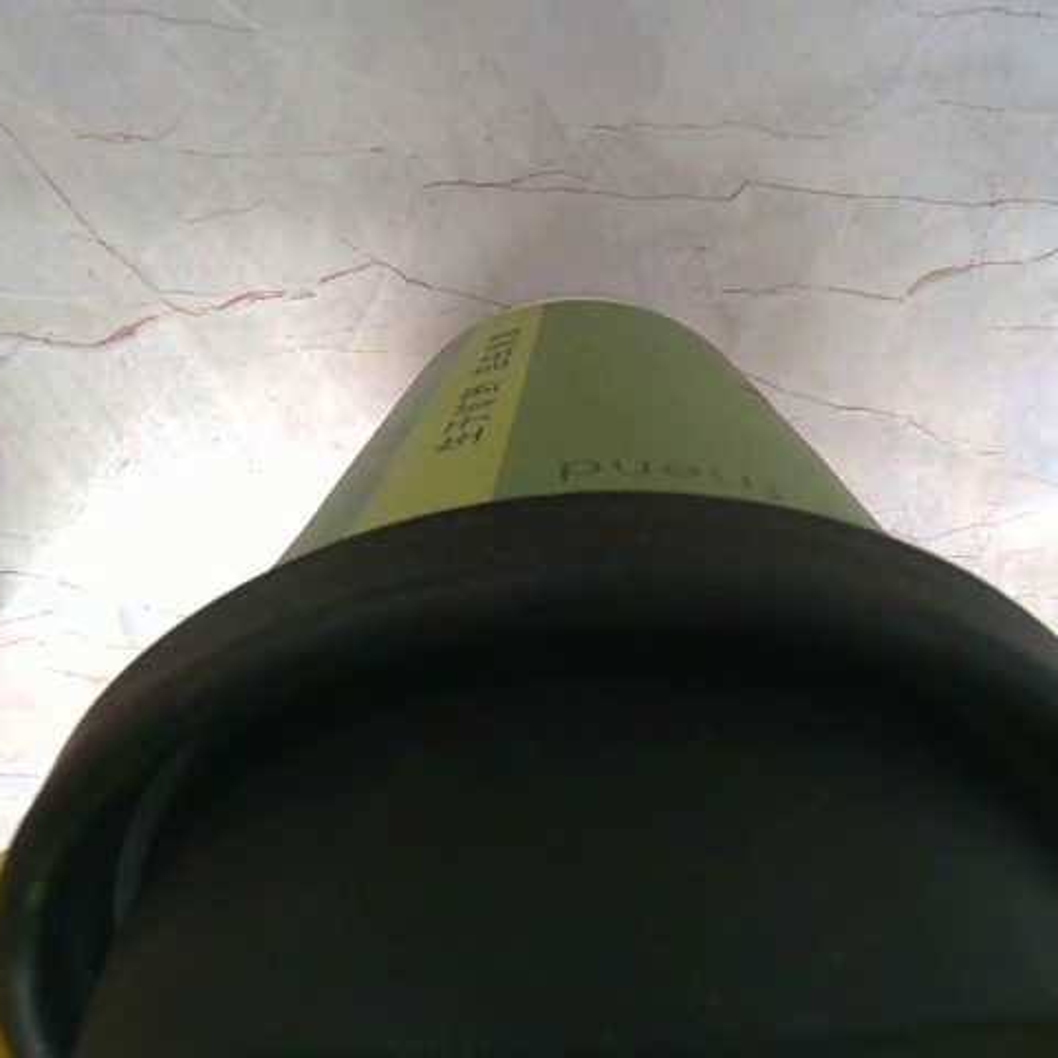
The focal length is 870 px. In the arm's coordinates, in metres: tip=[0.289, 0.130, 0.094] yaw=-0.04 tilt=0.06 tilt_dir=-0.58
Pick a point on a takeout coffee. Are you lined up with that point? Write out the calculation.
Takeout coffee: pixel (600, 463)
Where the gripper would land: (577, 509)
Error right in the picture ~ 0.001 m
Error up in the picture ~ 0.046 m
Picture right, in the arm's axes = (cos(yaw), sin(yaw)) = (cos(-0.04), sin(-0.04)) = (0.999, -0.040)
Picture up, in the arm's axes = (-sin(yaw), cos(yaw)) = (0.040, 0.999)
Move = error right * picture right + error up * picture up = 0.001 * (0.999, -0.040) + 0.046 * (0.040, 0.999) = (0.003, 0.046) m
Target = tip + move = (0.289, 0.130) + (0.003, 0.046) = (0.292, 0.176) m
Length of the move = sqrt(0.003**2 + 0.046**2) = 0.046 m
Lined up (within 0.02 m)? 0.046 >= 0.02, so no
